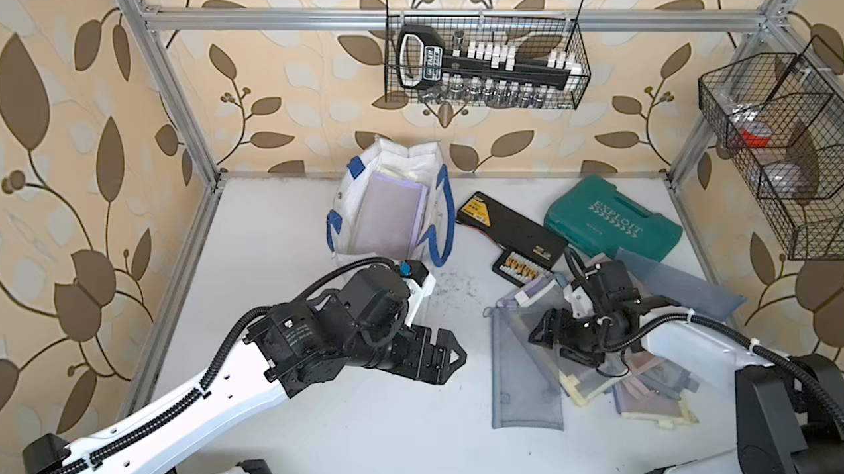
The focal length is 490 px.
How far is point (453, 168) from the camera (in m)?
1.270
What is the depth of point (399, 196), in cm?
97.4
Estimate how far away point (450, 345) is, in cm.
60.2
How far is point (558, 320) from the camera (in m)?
0.826
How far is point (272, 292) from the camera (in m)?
0.602
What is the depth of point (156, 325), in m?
1.023
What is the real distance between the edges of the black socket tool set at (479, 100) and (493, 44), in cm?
10.5
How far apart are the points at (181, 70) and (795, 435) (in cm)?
116.6
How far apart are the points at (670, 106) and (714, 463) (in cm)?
79.9
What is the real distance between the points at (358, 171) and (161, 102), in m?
0.485
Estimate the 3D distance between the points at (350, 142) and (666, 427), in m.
0.877
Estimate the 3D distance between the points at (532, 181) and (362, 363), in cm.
79.7
